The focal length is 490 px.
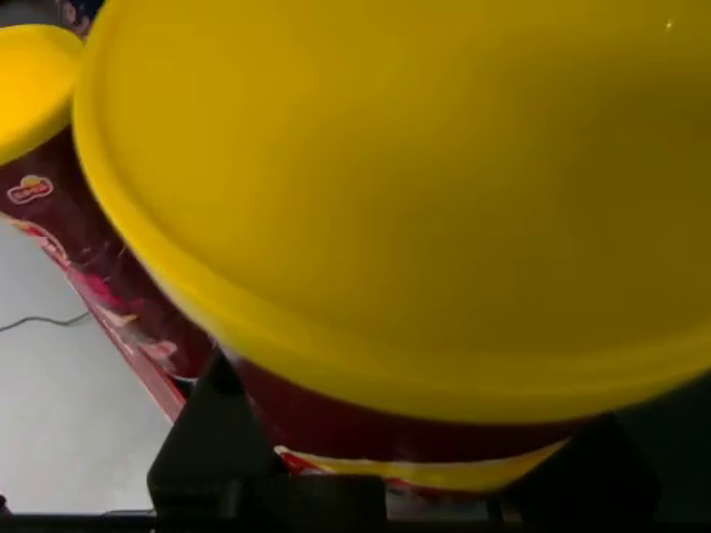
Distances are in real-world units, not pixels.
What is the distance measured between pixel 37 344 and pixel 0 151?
151.0cm

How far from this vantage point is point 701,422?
0.888ft

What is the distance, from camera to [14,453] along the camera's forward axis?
1229mm

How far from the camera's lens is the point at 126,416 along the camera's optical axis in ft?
4.05

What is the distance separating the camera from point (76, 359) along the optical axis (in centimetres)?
133.1

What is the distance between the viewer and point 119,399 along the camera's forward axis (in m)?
1.26

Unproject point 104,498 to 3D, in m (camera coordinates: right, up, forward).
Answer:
(-0.612, -0.565, 1.152)

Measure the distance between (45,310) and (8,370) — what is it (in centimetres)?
19.3

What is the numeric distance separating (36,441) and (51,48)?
55.99 inches

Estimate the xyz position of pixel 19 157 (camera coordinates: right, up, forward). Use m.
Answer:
(-0.097, 0.031, 0.135)

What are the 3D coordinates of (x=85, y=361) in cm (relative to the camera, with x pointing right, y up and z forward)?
(-75.8, -26.8, 132.3)

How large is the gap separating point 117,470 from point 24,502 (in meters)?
0.24

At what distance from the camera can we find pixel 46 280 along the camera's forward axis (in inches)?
57.49

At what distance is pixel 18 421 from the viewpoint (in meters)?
1.27

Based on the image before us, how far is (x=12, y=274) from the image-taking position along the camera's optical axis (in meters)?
1.49

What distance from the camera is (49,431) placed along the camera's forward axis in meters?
1.25

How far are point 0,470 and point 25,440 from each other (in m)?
0.09
